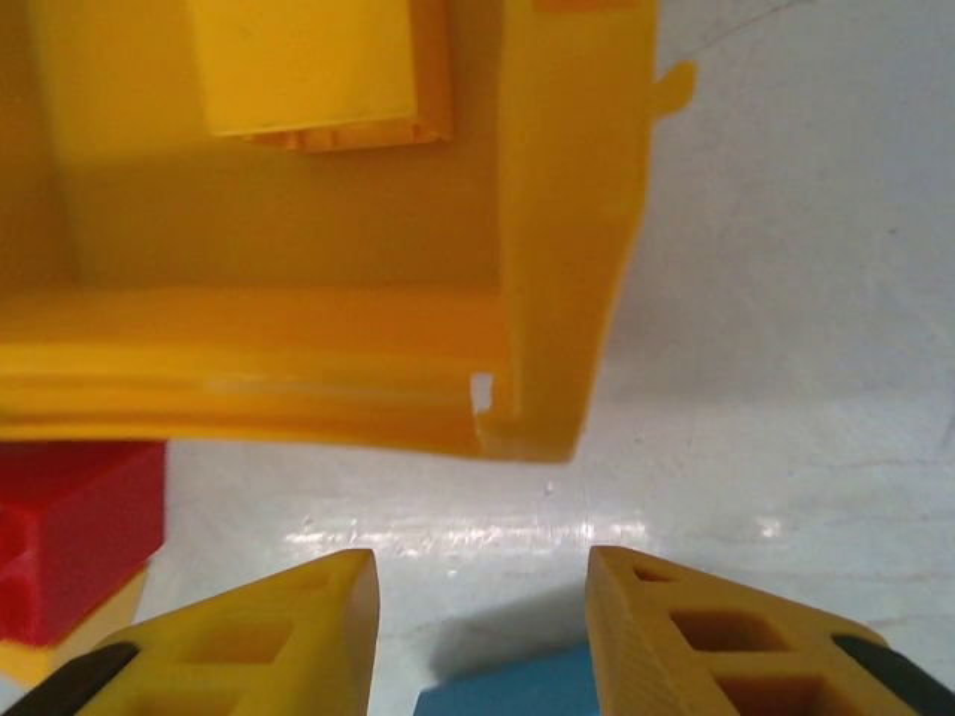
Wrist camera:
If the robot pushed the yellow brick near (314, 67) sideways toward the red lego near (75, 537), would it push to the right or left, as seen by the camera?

left

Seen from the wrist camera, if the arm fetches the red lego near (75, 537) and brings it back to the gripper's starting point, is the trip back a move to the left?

no

